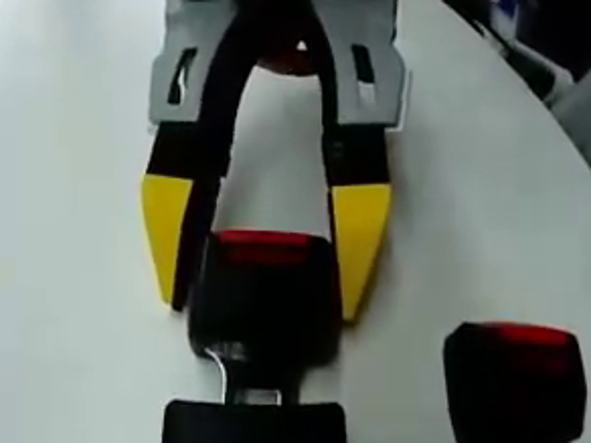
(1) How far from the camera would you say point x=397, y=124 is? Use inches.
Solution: Approx. 6 in
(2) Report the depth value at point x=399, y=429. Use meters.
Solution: Approx. 0.13 m
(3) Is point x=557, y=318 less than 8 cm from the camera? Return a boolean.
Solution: False
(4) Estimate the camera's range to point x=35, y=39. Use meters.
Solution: Approx. 0.36 m
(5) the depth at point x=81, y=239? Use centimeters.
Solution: Approx. 18 cm
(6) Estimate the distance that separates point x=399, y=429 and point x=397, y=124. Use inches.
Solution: Approx. 4 in
